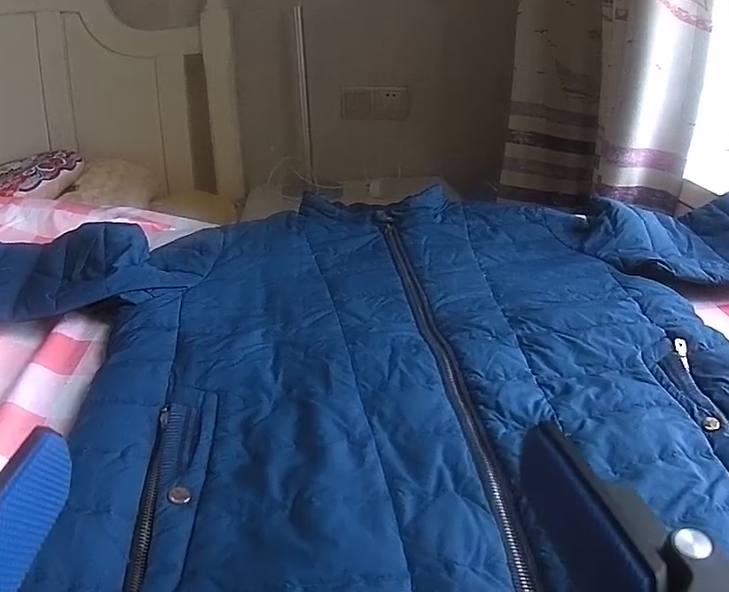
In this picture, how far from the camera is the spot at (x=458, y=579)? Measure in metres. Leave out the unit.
0.225

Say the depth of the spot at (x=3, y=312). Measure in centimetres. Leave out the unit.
44.4

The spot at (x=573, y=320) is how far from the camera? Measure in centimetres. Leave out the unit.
43.0

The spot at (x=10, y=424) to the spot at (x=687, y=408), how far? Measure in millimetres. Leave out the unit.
486

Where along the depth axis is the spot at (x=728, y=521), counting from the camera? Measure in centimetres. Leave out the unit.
23.8

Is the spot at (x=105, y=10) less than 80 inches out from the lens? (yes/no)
yes

